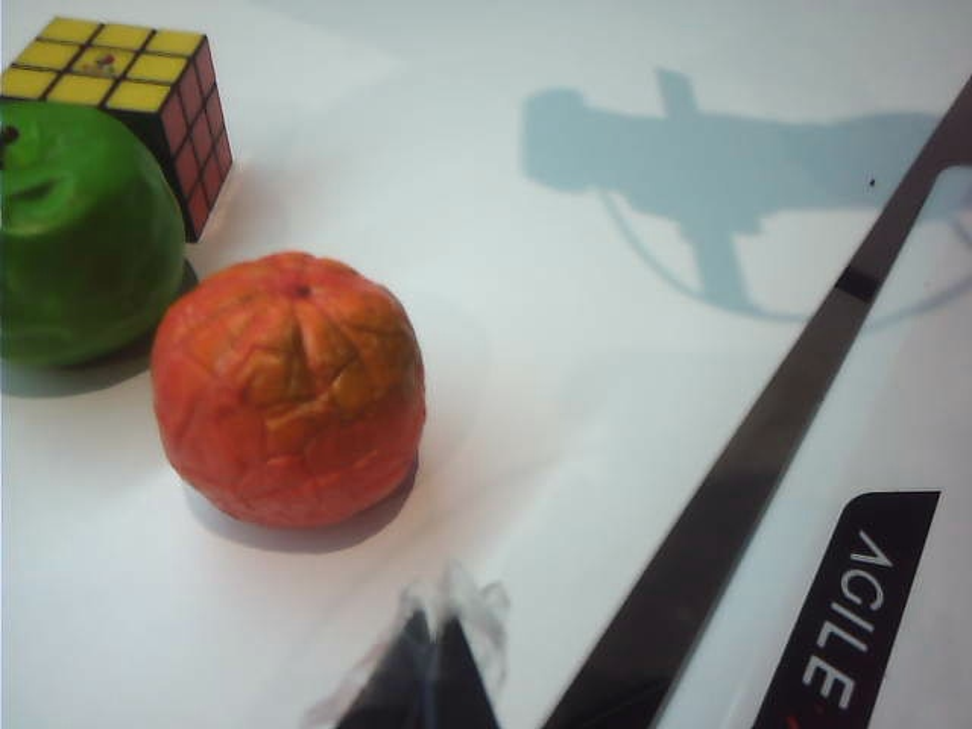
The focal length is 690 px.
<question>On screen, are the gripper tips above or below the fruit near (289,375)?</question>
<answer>below</answer>
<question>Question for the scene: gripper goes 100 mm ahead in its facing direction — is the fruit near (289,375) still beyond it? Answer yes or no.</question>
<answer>no</answer>
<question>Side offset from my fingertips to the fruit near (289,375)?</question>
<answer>left: 40 mm</answer>
